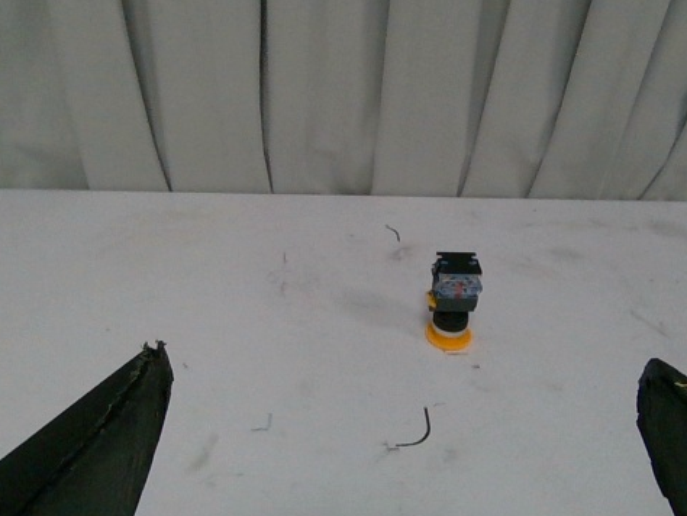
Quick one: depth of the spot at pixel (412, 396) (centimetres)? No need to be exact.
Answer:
Roughly 44 cm.
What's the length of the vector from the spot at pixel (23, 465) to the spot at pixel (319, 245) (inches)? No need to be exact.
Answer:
It comes to 21 in.
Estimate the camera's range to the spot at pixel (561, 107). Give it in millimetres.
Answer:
616 mm.
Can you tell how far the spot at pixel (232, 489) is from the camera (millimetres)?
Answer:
That's 367 mm.
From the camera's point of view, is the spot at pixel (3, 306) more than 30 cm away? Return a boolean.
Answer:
true
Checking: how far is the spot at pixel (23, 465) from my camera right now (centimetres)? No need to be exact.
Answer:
It's roughly 7 cm from the lens.
